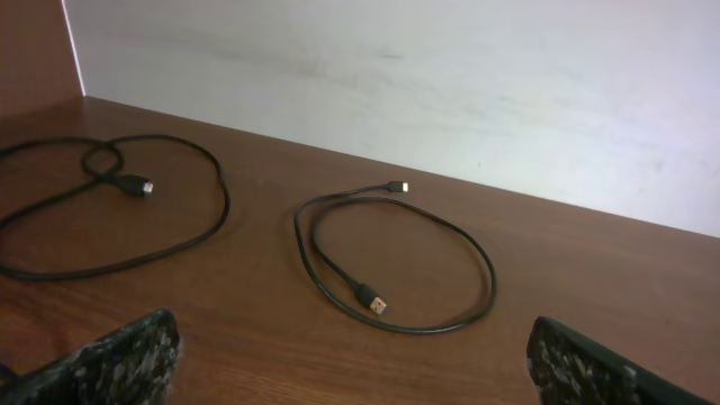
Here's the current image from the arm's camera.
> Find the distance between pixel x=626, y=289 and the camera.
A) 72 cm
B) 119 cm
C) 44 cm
C
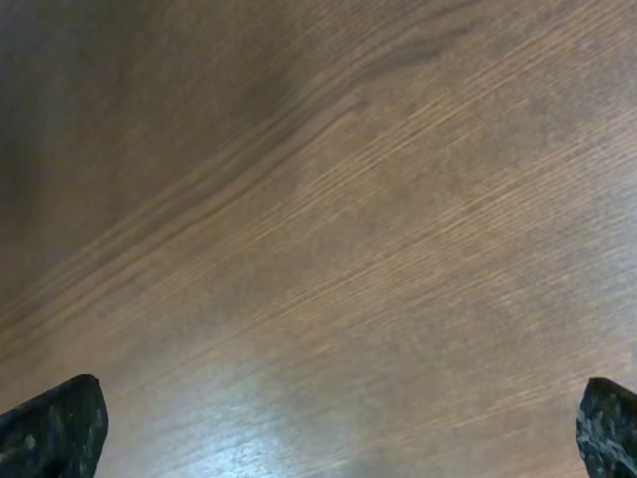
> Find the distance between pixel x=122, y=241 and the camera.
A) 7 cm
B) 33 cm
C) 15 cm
B
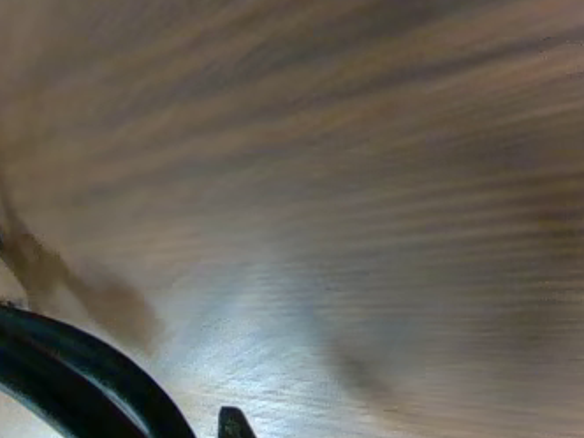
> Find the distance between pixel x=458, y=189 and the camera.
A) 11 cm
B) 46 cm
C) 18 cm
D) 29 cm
A
